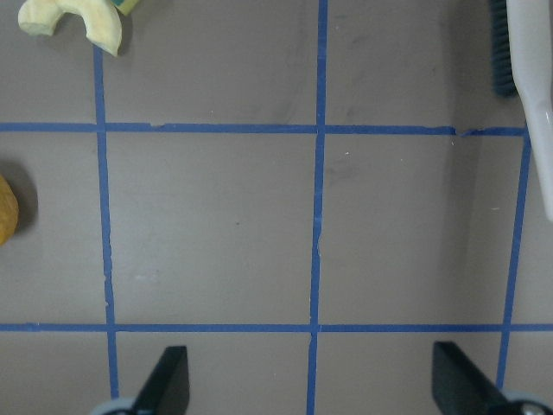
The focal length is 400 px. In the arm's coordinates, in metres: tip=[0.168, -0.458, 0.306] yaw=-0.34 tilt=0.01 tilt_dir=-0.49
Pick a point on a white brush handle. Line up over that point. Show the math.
White brush handle: at (527, 15)
Going straight down, the gripper lands at: (286, 232)
Error right in the image ≈ 0.236 m
Error up in the image ≈ 0.220 m
Image right, in the arm's axes = (cos(yaw), sin(yaw)) = (cos(-0.34), sin(-0.34)) = (0.943, -0.333)
Image up, in the arm's axes = (-sin(yaw), cos(yaw)) = (0.333, 0.943)
Move = error right * image right + error up * image up = 0.236 * (0.943, -0.333) + 0.220 * (0.333, 0.943) = (0.296, 0.129) m
Goal = tip + move = (0.168, -0.458) + (0.296, 0.129) = (0.464, -0.329) m
Distance to move = sqrt(0.296^2 + 0.129^2) = 0.323 m
Lined up before the move (within 0.02 m)? 0.323 >= 0.02, so no
